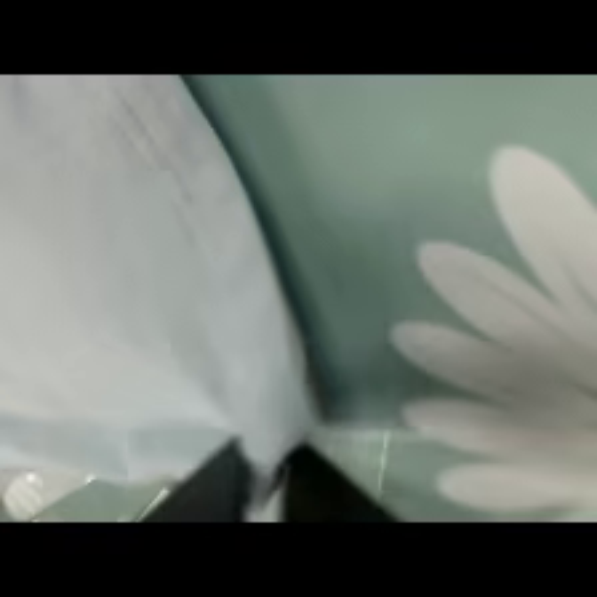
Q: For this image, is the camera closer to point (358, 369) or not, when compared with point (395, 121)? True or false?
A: False
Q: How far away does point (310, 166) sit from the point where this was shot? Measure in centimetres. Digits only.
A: 12.3
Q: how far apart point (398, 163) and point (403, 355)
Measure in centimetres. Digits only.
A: 4.6
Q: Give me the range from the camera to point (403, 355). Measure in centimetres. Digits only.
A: 13.9
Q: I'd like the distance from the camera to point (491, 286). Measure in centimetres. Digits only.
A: 11.7
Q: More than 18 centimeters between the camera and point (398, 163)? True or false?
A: False
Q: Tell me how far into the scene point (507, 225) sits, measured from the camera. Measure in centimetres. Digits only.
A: 10.8
